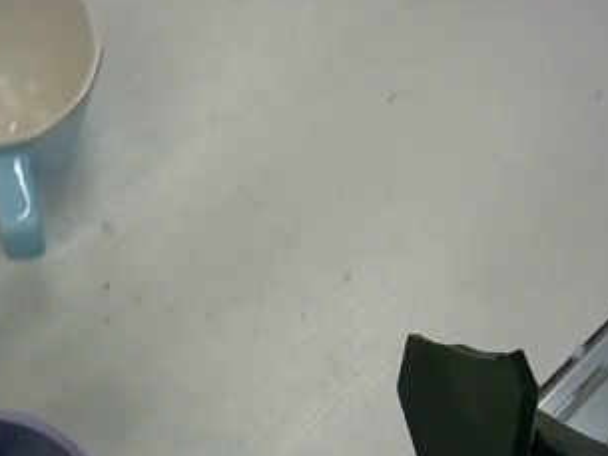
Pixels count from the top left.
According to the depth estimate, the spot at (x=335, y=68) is 42.9 cm from the camera.
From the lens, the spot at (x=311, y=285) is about 40.2 cm away.
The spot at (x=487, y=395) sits 11.8 cm from the camera.
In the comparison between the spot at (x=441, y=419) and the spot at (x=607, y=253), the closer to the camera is the spot at (x=441, y=419).
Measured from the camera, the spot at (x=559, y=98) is 46.4 cm away.
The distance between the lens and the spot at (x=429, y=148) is 43.5 cm.
